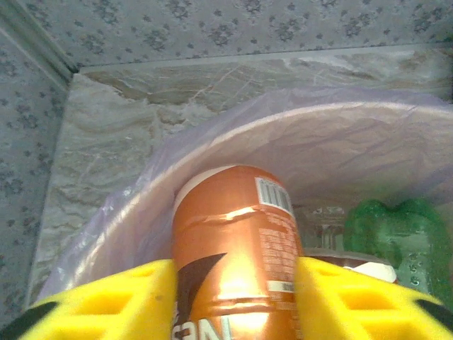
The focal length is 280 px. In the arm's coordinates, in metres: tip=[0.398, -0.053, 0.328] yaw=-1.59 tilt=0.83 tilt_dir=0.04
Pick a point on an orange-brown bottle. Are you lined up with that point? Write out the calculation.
Orange-brown bottle: at (233, 234)
Going straight down, the gripper lands at: (235, 275)
Error right in the image: about -0.001 m
Error up in the image: about 0.016 m
Image right, in the arm's axes = (cos(yaw), sin(yaw)) = (cos(-1.59), sin(-1.59)) = (-0.019, -1.000)
Image up, in the arm's axes = (-sin(yaw), cos(yaw)) = (1.000, -0.019)
Move = error right * image right + error up * image up = -0.001 * (-0.019, -1.000) + 0.016 * (1.000, -0.019) = (0.016, 0.001) m
Target = tip + move = (0.398, -0.053) + (0.016, 0.001) = (0.414, -0.052) m
Length of the move = sqrt(0.016^2 + 0.001^2) = 0.016 m
Lined up (within 0.02 m)? 0.016 < 0.02, so yes
